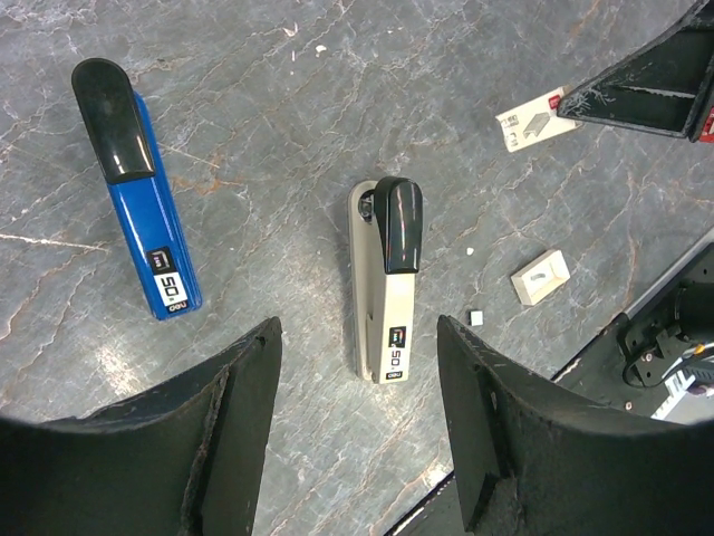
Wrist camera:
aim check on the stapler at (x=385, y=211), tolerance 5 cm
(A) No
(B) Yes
A

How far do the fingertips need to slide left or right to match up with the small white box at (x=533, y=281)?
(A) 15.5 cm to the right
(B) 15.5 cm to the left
A

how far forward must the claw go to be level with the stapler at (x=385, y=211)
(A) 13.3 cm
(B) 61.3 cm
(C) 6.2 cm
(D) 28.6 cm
A

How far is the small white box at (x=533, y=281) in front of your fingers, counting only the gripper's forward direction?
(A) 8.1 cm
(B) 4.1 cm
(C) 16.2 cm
C

